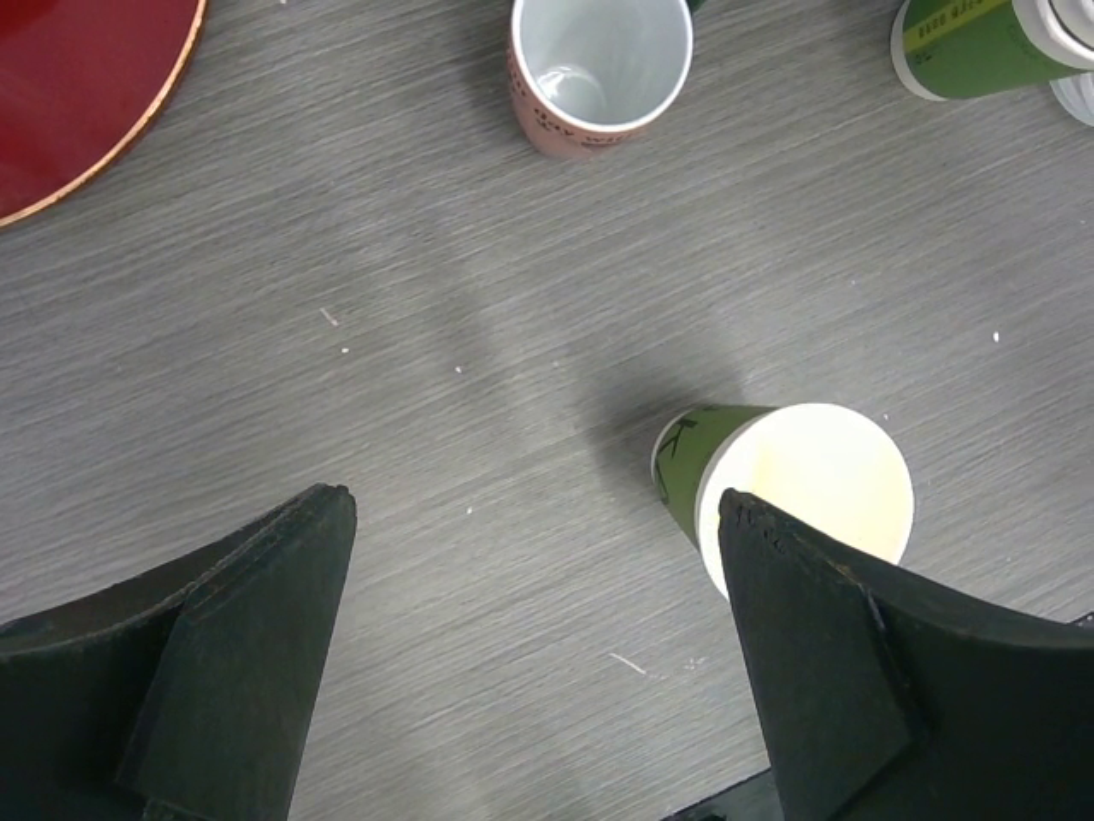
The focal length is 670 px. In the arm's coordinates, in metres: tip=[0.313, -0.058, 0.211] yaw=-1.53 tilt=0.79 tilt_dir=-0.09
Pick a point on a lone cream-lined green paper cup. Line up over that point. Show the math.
Lone cream-lined green paper cup: at (804, 496)
Going straight down, the gripper lands at: (484, 414)
Gap right in the picture ~ 0.112 m
Gap up in the picture ~ -0.022 m
Picture right, in the arm's axes = (cos(yaw), sin(yaw)) = (cos(-1.53), sin(-1.53)) = (0.041, -0.999)
Picture up, in the arm's axes = (-sin(yaw), cos(yaw)) = (0.999, 0.041)
Move = gap right * picture right + gap up * picture up = 0.112 * (0.041, -0.999) + (-0.022) * (0.999, 0.041) = (-0.017, -0.113) m
New position = tip + move = (0.313, -0.058) + (-0.017, -0.113) = (0.296, -0.171) m
Distance to move = sqrt((-0.017)**2 + (-0.113)**2) = 0.114 m
Already lined up (within 0.02 m)? 0.114 >= 0.02, so no
